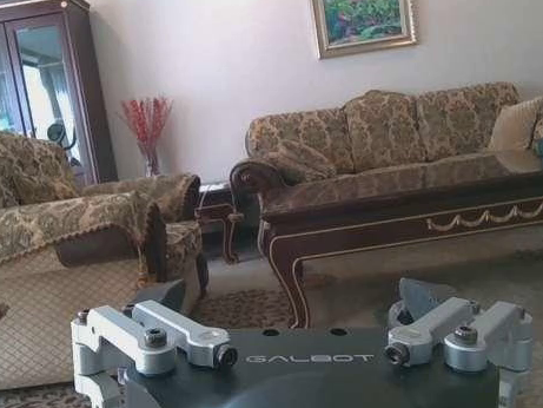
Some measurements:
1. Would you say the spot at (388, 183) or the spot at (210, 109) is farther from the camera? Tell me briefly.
Farther: the spot at (210, 109)
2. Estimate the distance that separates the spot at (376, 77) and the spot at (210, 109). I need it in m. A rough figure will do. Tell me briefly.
About 1.4 metres apart.
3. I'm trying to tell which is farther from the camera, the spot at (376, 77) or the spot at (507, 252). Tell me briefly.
Probably the spot at (376, 77).
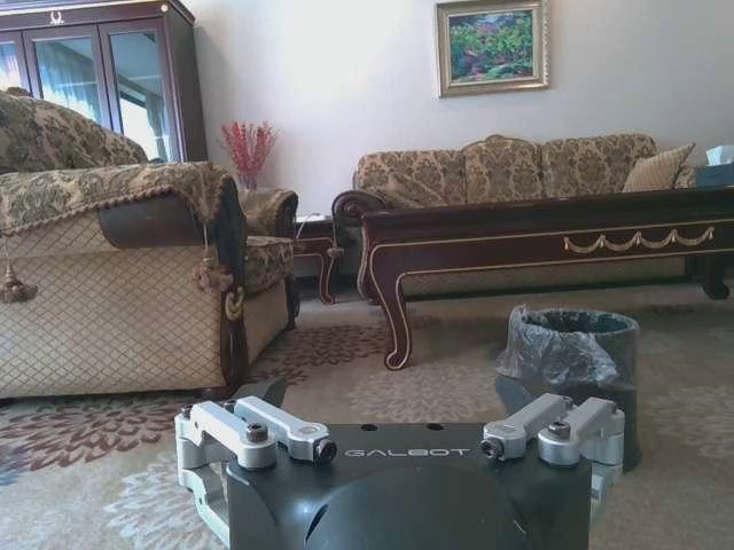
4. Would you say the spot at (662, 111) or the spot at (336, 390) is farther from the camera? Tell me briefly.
Farther: the spot at (662, 111)
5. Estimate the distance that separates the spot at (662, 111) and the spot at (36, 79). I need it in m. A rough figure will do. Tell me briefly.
About 4.4 metres apart.
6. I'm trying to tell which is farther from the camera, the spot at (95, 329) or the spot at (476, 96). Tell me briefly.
Probably the spot at (476, 96).
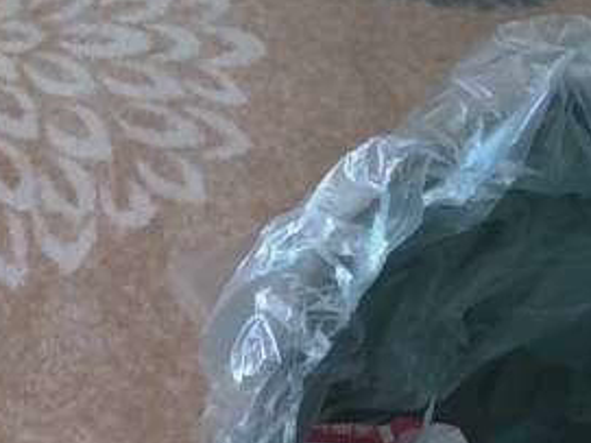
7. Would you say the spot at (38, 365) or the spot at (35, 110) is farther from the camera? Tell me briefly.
Farther: the spot at (35, 110)
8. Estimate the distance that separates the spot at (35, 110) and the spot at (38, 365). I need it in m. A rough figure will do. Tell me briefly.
About 0.2 metres apart.
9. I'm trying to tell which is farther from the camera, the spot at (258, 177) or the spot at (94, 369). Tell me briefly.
Probably the spot at (258, 177).
